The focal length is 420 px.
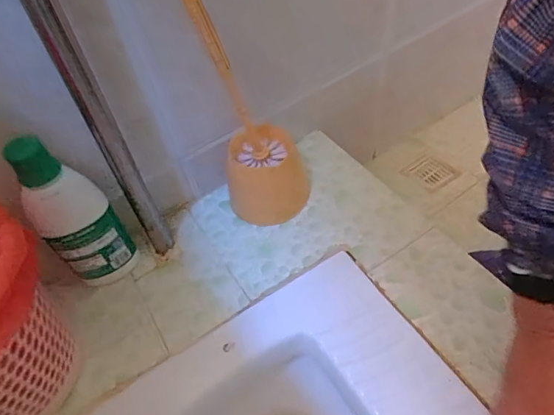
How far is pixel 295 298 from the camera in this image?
1.926 ft

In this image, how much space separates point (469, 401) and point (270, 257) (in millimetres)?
312

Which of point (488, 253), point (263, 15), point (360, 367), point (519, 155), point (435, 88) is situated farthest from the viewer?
point (435, 88)

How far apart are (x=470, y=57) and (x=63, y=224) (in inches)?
34.34

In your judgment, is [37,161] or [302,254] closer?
[37,161]

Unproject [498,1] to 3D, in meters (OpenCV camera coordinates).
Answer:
(0.447, -0.415, 0.833)

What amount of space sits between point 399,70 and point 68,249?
68.7 cm

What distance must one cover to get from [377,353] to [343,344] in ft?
0.141

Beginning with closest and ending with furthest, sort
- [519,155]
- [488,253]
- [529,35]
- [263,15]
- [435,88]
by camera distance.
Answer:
1. [529,35]
2. [519,155]
3. [263,15]
4. [488,253]
5. [435,88]

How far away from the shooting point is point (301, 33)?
2.197ft

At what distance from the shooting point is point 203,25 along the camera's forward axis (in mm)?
437

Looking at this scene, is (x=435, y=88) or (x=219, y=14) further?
(x=435, y=88)

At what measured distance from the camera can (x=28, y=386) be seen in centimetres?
44.9

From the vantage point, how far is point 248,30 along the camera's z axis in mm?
607

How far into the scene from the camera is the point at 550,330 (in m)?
0.357

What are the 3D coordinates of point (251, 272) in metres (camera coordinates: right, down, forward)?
(-0.036, 0.095, 0.609)

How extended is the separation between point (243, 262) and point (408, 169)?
0.503 meters

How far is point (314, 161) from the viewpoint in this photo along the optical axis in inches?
27.88

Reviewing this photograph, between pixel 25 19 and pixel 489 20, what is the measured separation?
0.851 meters

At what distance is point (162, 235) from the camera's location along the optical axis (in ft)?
2.076

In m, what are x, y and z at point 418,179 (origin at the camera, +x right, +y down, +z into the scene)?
(0.317, -0.062, 0.928)

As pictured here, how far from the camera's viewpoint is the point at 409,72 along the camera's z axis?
0.864m

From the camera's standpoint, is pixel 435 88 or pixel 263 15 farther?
pixel 435 88
